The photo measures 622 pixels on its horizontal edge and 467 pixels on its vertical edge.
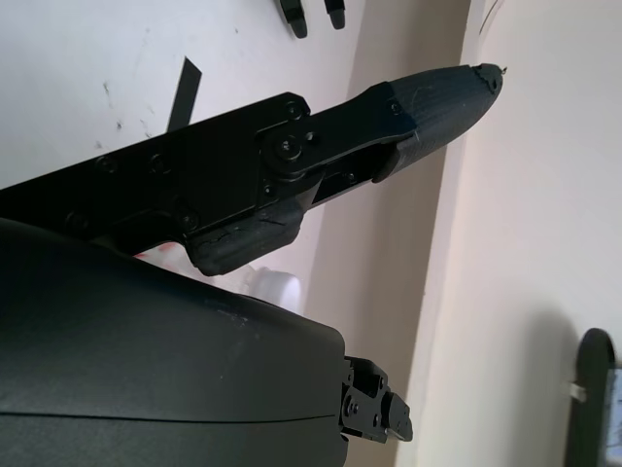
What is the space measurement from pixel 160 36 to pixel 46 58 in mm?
106

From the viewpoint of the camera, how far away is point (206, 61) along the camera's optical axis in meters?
0.38

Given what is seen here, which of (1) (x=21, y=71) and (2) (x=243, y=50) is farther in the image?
(2) (x=243, y=50)

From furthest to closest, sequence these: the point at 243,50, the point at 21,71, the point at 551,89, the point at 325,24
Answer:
1. the point at 551,89
2. the point at 325,24
3. the point at 243,50
4. the point at 21,71

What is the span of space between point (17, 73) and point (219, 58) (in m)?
0.21

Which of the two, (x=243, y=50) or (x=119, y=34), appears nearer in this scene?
(x=119, y=34)

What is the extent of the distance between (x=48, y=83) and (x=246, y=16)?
25.8cm

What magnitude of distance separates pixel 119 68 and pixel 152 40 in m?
0.04

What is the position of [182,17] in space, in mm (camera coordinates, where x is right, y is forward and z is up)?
(-121, 335, 192)

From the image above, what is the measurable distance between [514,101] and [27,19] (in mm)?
993

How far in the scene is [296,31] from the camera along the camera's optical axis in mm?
527

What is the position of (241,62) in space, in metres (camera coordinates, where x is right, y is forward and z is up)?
(-0.089, 0.437, 0.197)

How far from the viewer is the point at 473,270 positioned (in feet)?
3.10

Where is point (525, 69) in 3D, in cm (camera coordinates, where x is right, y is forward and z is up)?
(50.9, 93.6, 40.7)

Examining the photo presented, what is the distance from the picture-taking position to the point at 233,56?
0.42 m

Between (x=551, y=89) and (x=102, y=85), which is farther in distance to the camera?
(x=551, y=89)

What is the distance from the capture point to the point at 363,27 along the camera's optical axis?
0.81m

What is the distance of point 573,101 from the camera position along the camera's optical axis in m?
0.91

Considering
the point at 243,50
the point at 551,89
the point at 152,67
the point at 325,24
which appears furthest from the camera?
the point at 551,89

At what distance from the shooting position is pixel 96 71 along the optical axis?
267mm

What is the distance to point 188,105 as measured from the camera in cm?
36.2

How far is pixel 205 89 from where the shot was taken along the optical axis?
1.259 ft

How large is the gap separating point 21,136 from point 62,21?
0.08 m
